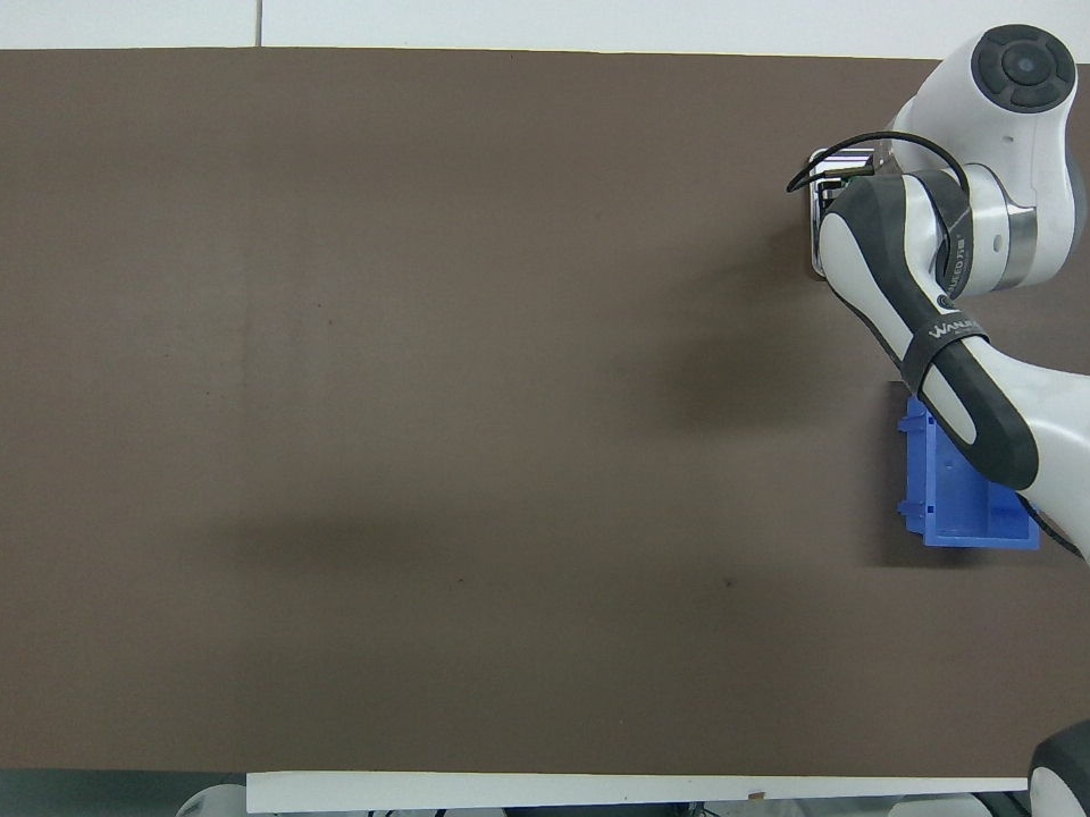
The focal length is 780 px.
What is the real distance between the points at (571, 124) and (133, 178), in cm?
49.8
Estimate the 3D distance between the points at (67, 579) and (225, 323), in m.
0.318
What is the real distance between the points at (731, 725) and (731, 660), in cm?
6.6
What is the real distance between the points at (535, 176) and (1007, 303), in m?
0.548
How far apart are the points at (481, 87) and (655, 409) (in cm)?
41.4
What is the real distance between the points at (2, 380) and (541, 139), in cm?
64.8
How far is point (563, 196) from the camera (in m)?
0.877
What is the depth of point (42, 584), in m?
0.835
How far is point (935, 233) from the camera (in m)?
0.534
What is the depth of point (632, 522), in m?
0.842
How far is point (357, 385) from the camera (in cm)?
85.2
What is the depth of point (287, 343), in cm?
85.2
